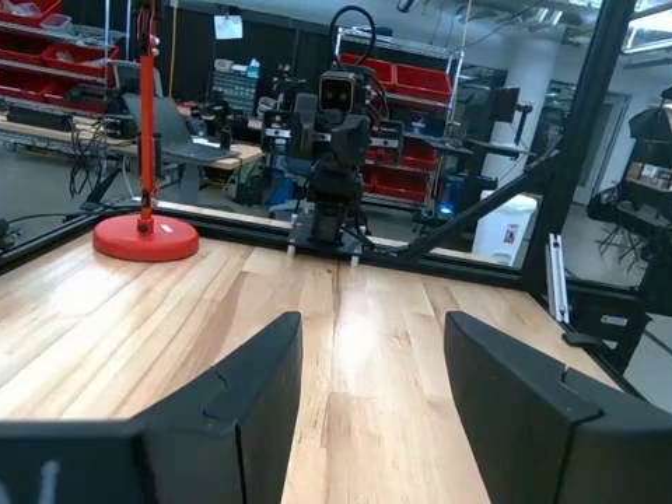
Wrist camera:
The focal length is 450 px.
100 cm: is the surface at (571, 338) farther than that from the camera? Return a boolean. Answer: False
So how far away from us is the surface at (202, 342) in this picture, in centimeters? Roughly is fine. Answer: 46 cm
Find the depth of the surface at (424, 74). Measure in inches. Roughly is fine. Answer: 161 in
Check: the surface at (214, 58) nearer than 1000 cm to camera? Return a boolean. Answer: True
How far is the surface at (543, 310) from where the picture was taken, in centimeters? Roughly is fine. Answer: 71 cm
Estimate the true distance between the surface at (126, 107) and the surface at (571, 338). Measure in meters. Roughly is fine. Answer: 2.02 m
